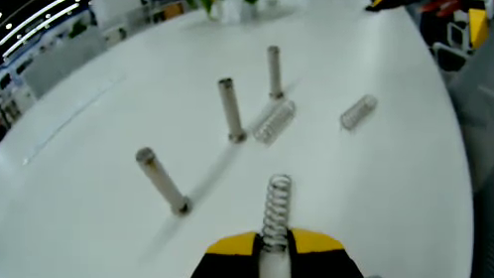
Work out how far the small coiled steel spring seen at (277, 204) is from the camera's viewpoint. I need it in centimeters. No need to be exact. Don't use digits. thirteen centimetres
